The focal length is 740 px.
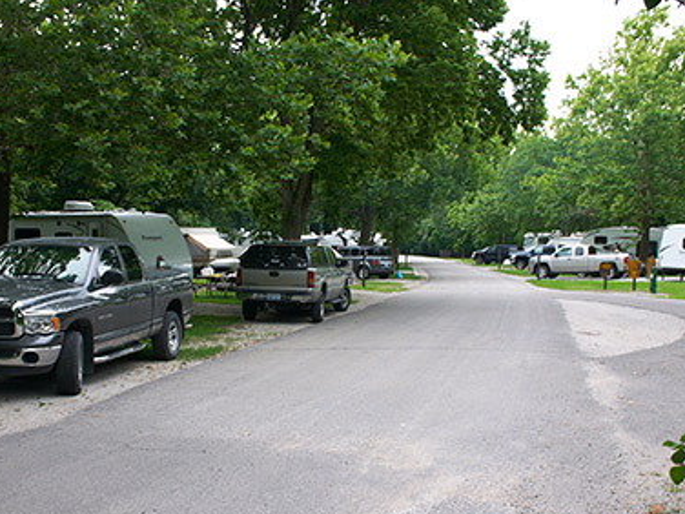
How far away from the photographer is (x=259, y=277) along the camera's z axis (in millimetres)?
17672

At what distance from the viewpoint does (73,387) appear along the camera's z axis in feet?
28.5

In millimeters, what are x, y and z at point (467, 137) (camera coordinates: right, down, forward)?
(4139, -3997, 25452)

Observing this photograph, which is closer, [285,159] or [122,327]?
[122,327]

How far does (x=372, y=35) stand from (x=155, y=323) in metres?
13.4

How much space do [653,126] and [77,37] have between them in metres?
35.7

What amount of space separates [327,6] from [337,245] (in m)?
26.0

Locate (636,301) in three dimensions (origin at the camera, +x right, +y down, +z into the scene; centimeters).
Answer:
(943, 144, 2488)

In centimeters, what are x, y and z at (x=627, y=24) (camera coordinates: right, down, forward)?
(1651, -1354, 4514)

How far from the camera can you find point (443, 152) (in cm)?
3732

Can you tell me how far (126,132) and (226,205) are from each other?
68.8 ft

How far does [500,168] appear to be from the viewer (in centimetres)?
7177

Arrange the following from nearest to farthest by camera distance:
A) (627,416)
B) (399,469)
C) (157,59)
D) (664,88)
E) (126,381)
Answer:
(399,469) → (627,416) → (126,381) → (157,59) → (664,88)

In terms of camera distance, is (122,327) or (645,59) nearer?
(122,327)

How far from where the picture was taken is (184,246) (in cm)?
1935

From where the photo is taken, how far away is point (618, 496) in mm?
5502

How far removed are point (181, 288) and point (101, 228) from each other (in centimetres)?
570

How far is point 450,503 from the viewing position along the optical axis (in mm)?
5207

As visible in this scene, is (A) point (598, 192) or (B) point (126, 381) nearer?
(B) point (126, 381)

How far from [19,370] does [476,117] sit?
18.4 metres

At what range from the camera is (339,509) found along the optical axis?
502cm

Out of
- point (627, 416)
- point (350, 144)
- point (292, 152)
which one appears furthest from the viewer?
point (350, 144)

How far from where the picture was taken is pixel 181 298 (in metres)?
12.2
